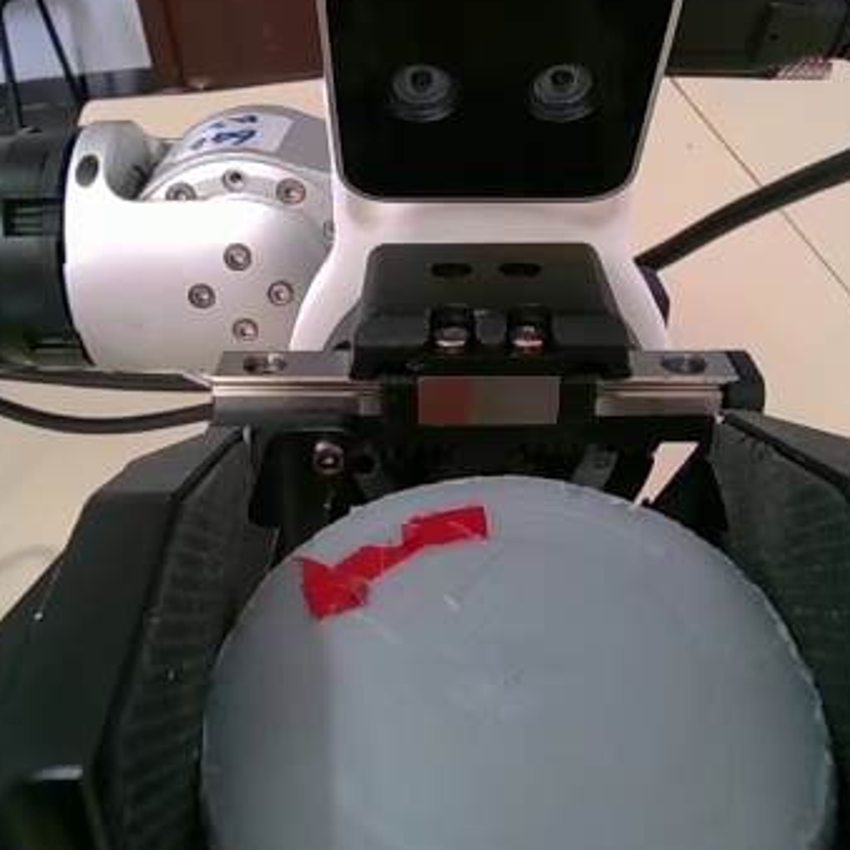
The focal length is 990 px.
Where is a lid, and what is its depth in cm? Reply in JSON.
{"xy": [510, 728], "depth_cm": 7.0}
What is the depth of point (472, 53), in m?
0.117
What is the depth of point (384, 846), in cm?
6.5
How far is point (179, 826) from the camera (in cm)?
6.6
